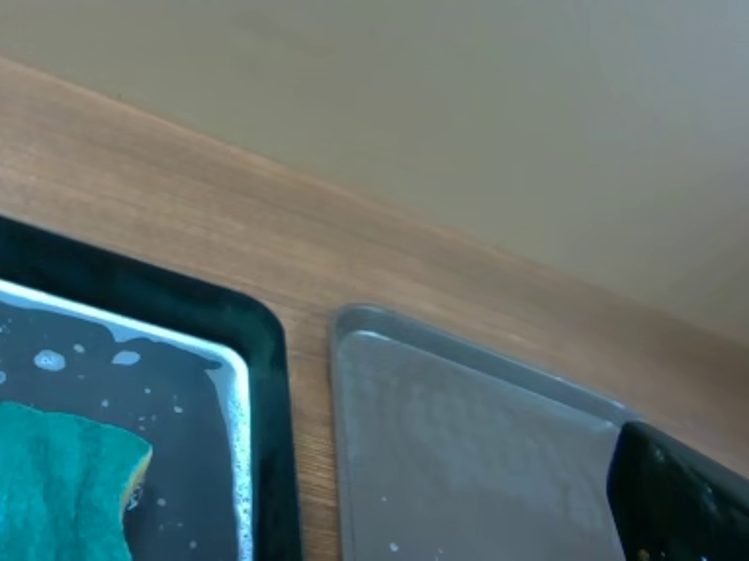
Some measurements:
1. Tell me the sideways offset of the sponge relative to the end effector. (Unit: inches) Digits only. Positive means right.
-3.3
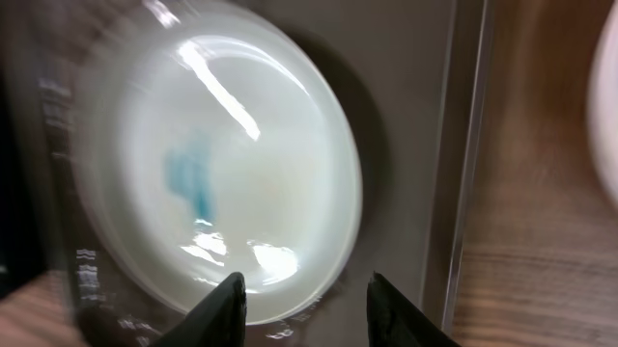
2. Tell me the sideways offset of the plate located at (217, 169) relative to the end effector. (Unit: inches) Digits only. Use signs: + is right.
-2.3
